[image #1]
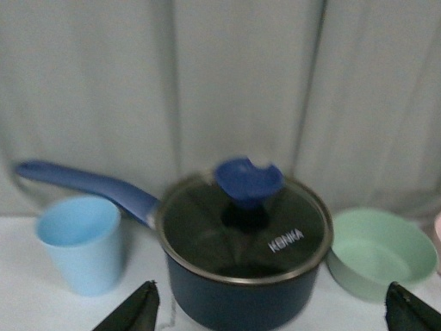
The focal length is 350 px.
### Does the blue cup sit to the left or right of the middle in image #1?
left

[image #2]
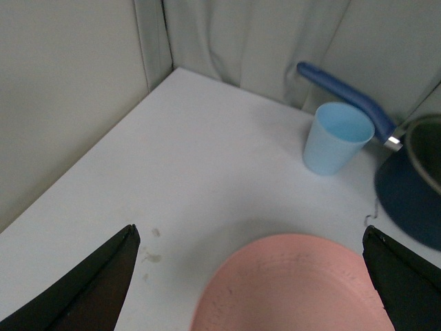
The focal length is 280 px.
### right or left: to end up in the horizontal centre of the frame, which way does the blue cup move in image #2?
left

